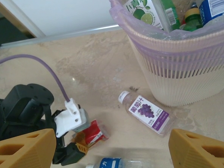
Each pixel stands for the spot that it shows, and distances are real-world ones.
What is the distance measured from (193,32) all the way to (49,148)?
0.161 metres

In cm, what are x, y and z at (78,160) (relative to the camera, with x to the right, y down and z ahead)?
(-8.1, 18.5, 36.1)

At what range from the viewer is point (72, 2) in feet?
2.077

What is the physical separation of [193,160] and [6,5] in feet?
2.968

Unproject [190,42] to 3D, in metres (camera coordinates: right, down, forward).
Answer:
(0.083, -0.043, 0.156)

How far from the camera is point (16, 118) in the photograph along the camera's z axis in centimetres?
26.0

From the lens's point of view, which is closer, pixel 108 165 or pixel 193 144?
pixel 193 144

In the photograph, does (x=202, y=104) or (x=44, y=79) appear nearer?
(x=202, y=104)

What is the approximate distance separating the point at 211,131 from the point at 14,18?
94.2 centimetres

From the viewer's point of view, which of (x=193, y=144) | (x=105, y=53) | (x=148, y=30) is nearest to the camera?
(x=193, y=144)

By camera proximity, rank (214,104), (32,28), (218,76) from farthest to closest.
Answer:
(32,28), (214,104), (218,76)

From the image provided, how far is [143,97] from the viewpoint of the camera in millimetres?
409

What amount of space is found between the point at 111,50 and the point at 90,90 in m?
0.177

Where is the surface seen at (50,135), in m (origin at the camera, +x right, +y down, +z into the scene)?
(-0.037, 0.031, 0.089)

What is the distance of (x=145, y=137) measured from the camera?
403 millimetres

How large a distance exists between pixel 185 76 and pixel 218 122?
0.218 metres

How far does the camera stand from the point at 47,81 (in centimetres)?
60.7

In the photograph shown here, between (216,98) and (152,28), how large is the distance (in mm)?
337

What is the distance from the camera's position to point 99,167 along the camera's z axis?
13.69 inches

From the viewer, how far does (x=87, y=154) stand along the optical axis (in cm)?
43.0

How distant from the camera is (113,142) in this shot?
422 millimetres

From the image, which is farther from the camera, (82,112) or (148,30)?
(82,112)

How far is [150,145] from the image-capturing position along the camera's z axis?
1.281 feet
